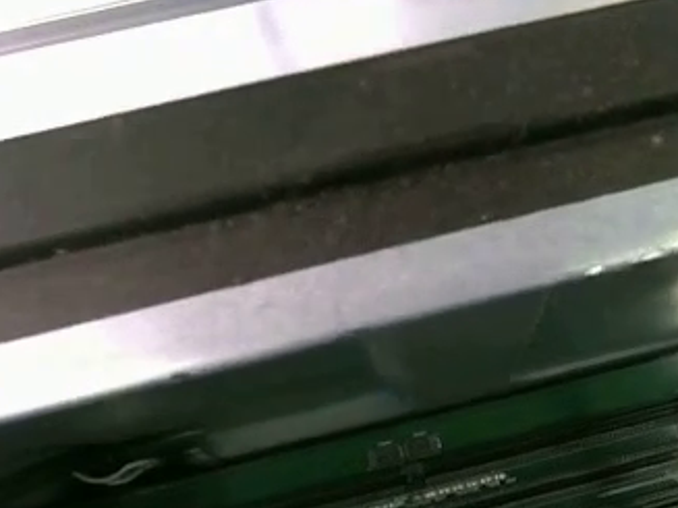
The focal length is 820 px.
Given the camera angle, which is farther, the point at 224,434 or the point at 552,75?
the point at 224,434

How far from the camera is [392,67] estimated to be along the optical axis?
5.7 centimetres

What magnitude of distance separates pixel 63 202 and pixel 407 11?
0.212 meters

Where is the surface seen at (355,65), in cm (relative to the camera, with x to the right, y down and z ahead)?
(0.1, -1.3, 5.7)

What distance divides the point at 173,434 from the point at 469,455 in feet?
0.224

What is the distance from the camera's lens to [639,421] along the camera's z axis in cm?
18.7

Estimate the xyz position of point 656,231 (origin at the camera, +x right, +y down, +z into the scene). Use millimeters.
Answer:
(21, -2, 53)

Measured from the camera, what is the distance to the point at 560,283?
54 mm

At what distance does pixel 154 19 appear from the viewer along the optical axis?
0.264 meters

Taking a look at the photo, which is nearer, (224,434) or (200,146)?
(200,146)

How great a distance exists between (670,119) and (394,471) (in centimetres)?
15.2

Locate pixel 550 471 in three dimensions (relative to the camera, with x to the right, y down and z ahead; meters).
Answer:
(0.050, 0.052, 0.188)

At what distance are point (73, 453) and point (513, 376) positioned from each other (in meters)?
0.093

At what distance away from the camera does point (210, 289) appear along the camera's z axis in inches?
2.20

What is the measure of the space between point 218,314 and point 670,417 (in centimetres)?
16.1

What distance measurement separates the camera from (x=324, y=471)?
0.196 metres

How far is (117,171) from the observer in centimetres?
5.7

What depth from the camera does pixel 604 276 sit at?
0.182 feet

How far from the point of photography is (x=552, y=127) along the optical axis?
55 millimetres
